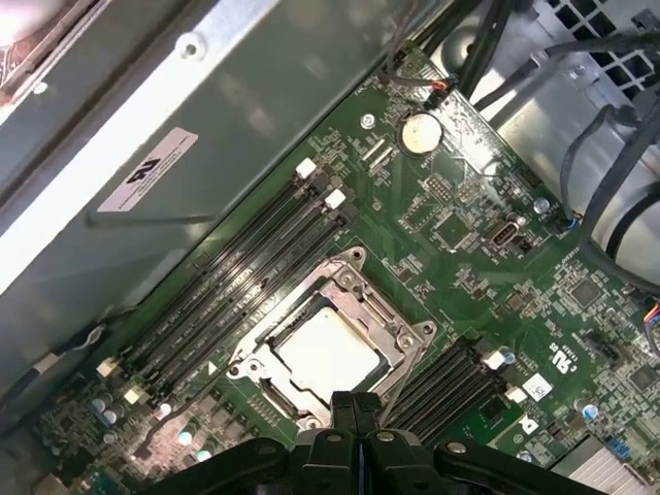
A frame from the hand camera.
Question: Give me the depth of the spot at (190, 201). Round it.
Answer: 16 cm.

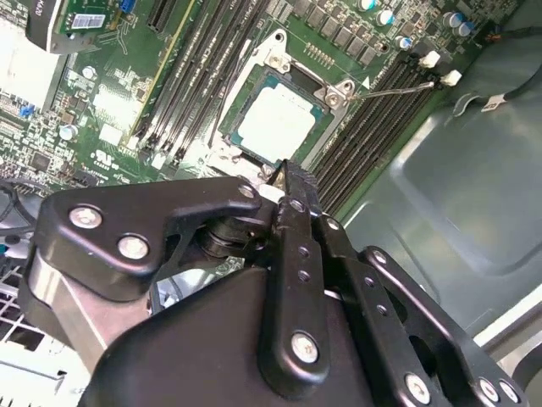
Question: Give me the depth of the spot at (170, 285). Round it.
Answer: 32 cm.

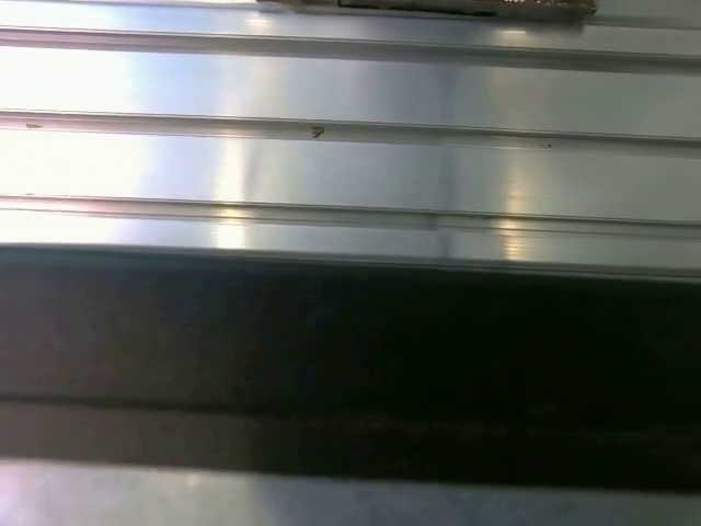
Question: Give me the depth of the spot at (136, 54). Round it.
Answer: 21 cm.

